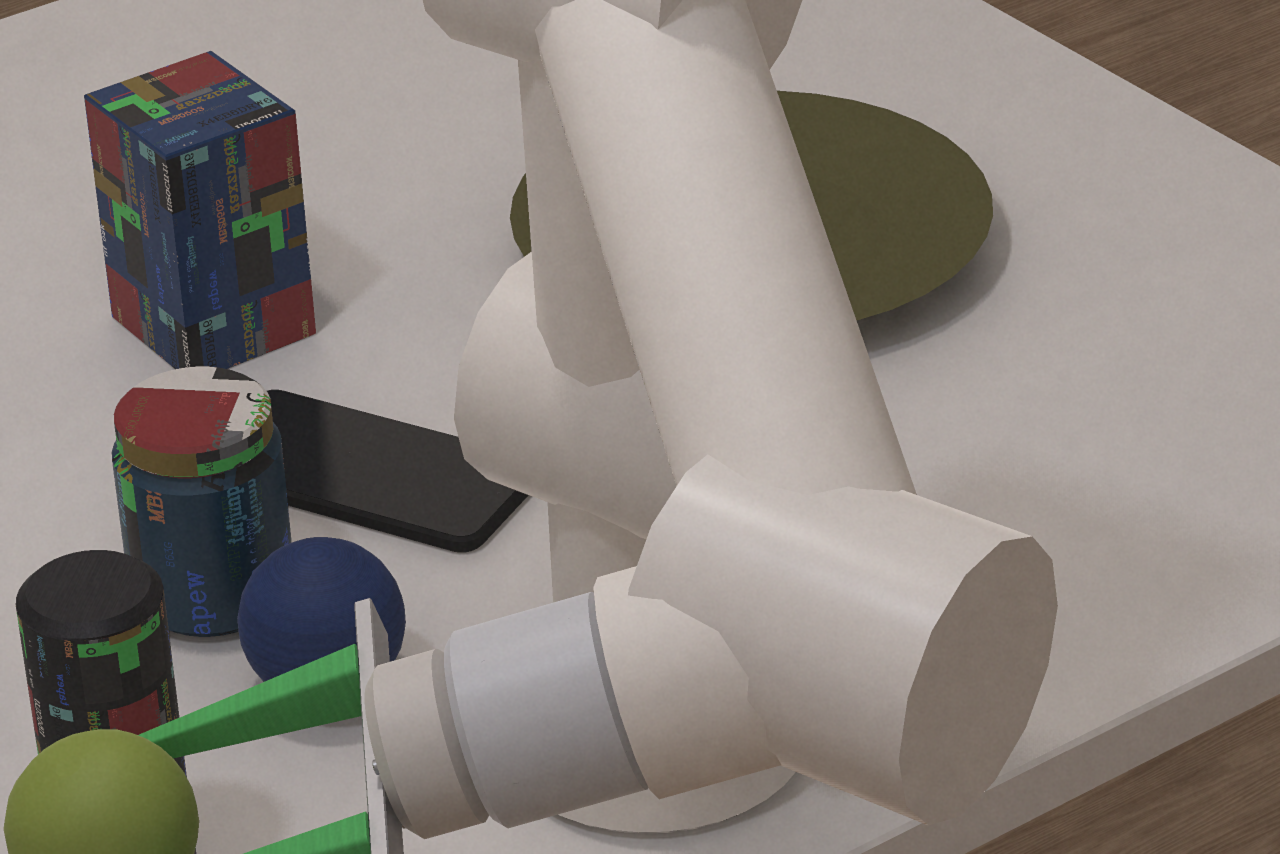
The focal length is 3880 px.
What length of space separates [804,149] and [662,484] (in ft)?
1.776

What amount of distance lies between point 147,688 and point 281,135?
0.395 m

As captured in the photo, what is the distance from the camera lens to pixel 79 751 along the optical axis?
122.7 centimetres

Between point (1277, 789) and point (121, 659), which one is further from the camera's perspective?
point (1277, 789)

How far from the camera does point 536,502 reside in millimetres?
1668

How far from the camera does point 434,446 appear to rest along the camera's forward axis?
169.2 cm

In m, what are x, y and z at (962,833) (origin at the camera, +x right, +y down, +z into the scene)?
(0.125, 0.157, 1.500)

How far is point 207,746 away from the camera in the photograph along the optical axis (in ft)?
4.155

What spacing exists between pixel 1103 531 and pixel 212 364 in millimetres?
414

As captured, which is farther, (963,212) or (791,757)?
(963,212)

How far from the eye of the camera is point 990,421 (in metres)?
1.709

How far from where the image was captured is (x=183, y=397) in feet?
5.156

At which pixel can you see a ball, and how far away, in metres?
(314, 604), 1.512 metres

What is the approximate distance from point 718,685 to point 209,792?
381 millimetres

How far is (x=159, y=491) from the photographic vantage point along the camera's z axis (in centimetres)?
155.0

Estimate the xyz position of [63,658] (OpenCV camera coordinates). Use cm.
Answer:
(-20.5, 8.3, 138.2)

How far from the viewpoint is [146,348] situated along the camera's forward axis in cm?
178.2

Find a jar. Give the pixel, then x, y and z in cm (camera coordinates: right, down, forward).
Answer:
(200, 489), at (-17.6, 2.5, 154.9)

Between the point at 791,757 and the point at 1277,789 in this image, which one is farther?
the point at 1277,789
